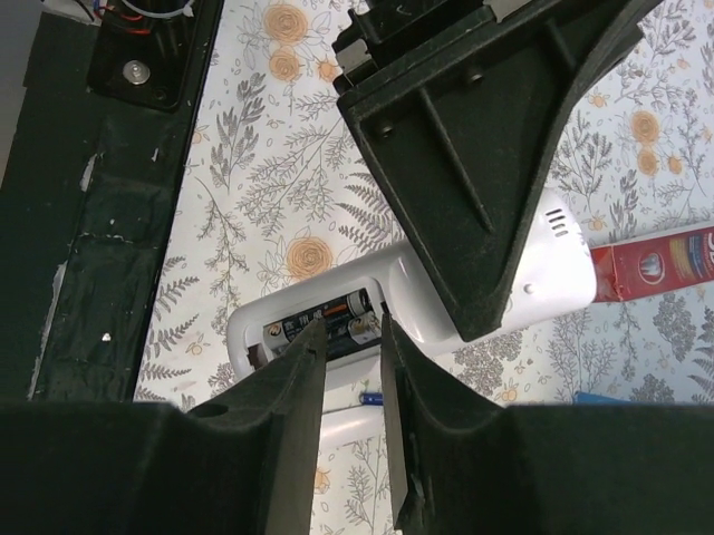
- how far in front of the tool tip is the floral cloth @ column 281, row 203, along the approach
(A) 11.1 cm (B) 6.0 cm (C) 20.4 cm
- (C) 20.4 cm
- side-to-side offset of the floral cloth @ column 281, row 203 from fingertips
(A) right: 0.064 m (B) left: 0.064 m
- (B) left: 0.064 m
